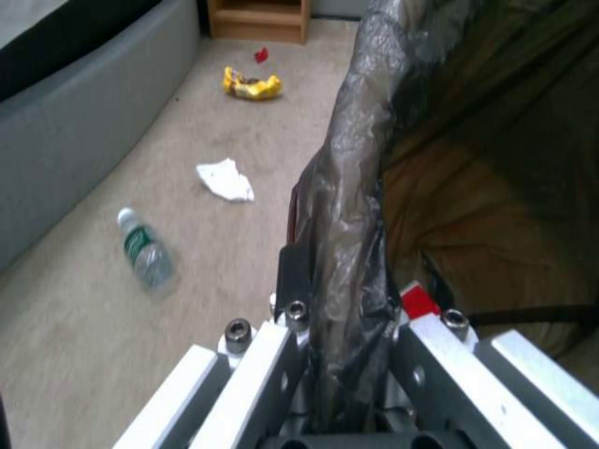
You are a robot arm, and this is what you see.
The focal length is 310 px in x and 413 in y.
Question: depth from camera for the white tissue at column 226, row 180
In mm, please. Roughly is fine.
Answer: Approx. 652 mm.

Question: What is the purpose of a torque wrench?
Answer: A torque wrench is used to tighten a fastener to a specified torque.

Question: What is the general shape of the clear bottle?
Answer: The bottle is roughly cylindrical and narrows towards its cap.

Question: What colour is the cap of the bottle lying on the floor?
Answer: The cap of the bottle is white.

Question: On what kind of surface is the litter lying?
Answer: A beige carpeted floor

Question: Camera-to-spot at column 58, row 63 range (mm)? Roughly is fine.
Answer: Approx. 551 mm.

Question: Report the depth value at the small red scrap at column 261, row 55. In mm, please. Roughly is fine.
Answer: Approx. 1105 mm.

